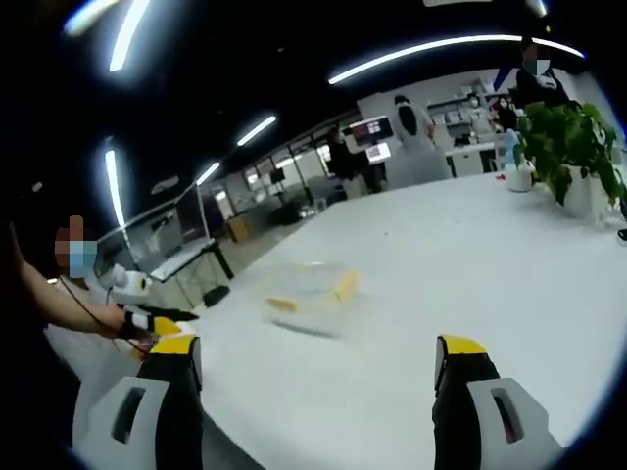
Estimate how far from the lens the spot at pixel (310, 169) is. 485.4 centimeters
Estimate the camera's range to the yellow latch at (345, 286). 29.4 centimeters
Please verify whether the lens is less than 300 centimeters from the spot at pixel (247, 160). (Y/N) N
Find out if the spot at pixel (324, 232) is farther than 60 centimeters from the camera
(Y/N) Y
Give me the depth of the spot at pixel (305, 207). 481.8 centimeters
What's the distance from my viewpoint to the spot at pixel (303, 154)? 476.1 centimeters
